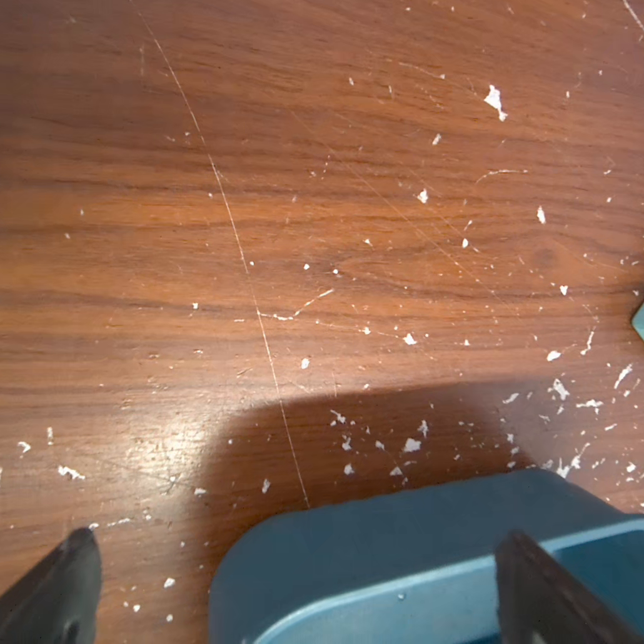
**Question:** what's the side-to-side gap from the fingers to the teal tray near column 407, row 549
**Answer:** Right: 4.8 centimetres.

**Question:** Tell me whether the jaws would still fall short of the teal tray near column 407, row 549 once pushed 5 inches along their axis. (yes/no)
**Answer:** No.

